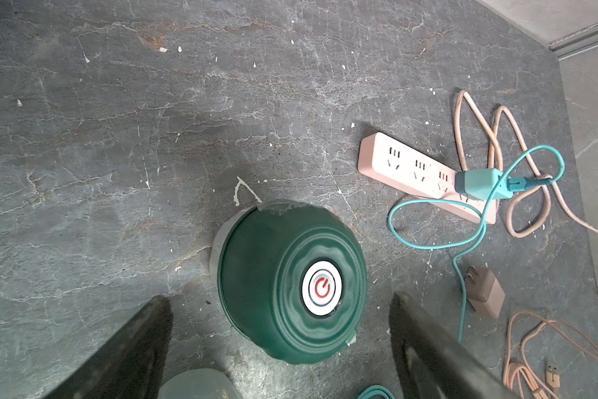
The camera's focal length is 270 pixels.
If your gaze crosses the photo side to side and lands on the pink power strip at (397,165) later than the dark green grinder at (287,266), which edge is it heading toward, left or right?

right

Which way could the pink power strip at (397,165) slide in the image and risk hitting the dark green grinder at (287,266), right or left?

left

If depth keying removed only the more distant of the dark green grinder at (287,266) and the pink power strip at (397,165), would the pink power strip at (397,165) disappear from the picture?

yes

